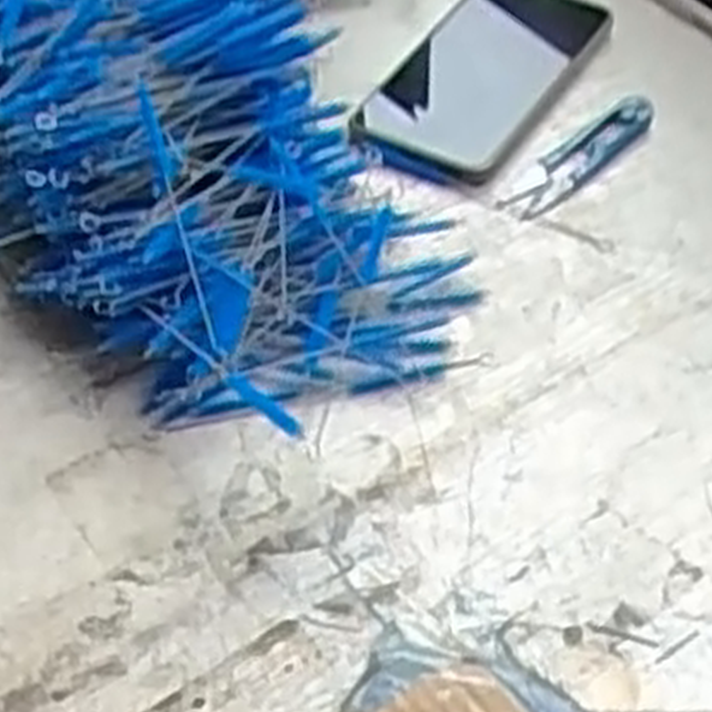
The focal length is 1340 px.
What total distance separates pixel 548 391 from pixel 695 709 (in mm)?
151

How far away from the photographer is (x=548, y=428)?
0.55 metres

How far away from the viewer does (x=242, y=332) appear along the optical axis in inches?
21.05

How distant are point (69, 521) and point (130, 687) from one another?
7.7 centimetres

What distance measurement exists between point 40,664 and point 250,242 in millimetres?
199

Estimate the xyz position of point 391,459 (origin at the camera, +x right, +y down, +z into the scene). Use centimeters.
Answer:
(1.4, 4.1, 53.0)

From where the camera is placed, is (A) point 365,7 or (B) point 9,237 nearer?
(B) point 9,237

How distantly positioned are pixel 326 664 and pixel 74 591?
9.7 centimetres

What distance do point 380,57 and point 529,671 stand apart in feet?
1.20

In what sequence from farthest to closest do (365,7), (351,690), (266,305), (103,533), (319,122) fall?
(365,7) → (319,122) → (266,305) → (103,533) → (351,690)

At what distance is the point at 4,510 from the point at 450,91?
0.82 m

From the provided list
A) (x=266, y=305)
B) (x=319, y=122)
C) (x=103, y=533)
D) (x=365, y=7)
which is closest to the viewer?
(x=103, y=533)

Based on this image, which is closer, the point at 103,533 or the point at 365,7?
the point at 103,533

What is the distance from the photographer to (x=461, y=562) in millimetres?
499

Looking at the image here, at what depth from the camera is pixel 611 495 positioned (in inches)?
20.56

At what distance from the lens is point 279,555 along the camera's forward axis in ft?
1.63

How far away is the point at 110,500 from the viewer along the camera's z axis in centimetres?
50.9

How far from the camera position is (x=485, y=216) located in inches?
25.00

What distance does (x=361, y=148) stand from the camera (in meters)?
0.63

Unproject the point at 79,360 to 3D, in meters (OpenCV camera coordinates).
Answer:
(-0.115, 0.002, 0.554)

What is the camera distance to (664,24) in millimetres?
771

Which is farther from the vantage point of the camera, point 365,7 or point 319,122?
point 365,7

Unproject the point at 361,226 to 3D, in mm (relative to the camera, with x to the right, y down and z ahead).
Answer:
(2, -57, 595)
